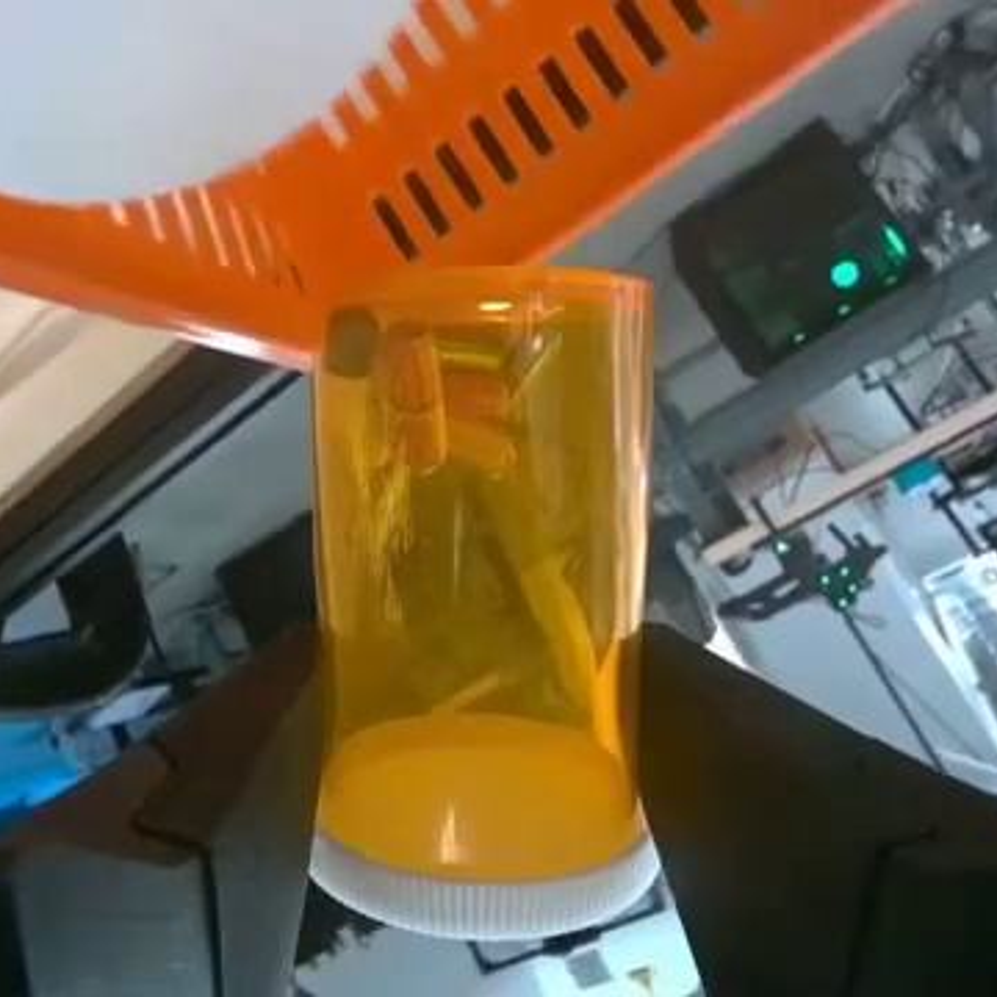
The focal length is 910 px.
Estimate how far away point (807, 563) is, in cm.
279.5
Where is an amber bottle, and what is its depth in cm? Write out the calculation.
Pixel: (477, 580)
Endpoints: (486, 270), (486, 937)
Size in the image = 937 - 270 = 667 px
Real size ≈ 6.6 cm
Distance = focal length · real size / size in the image = 910 · 6.6 / 667 = 9.0 cm
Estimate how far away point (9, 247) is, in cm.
9.4
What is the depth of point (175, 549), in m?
2.980
